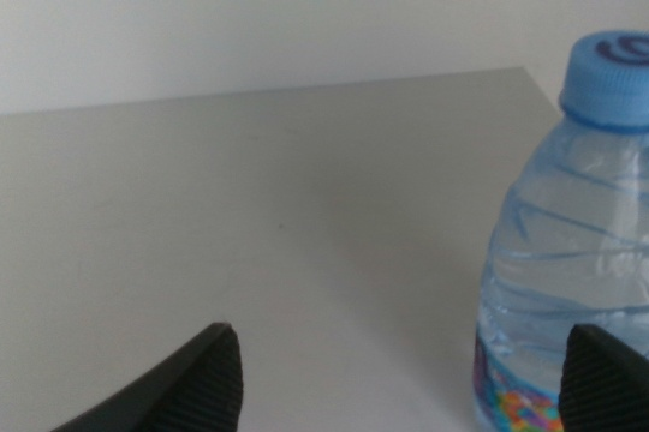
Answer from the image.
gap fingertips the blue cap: 9.5cm
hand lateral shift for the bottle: right 5.7cm
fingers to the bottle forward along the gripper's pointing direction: 5.0cm
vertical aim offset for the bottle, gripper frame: up 0.4cm
